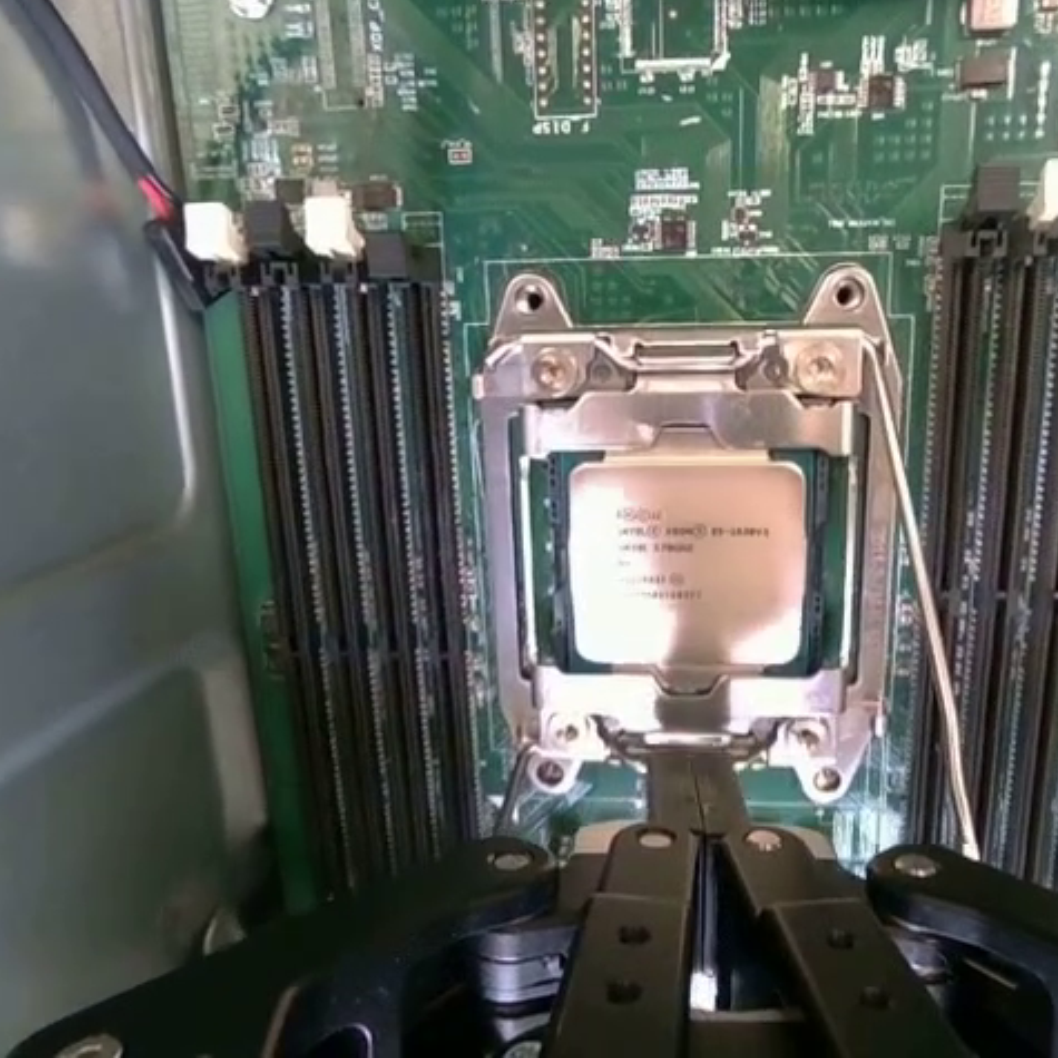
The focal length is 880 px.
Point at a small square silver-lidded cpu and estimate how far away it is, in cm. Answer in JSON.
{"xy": [684, 544], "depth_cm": 15.9}
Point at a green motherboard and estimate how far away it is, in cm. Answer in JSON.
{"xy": [676, 154], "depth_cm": 14.9}
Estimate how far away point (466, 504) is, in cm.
16.7
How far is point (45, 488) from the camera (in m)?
0.129
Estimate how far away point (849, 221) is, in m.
0.149
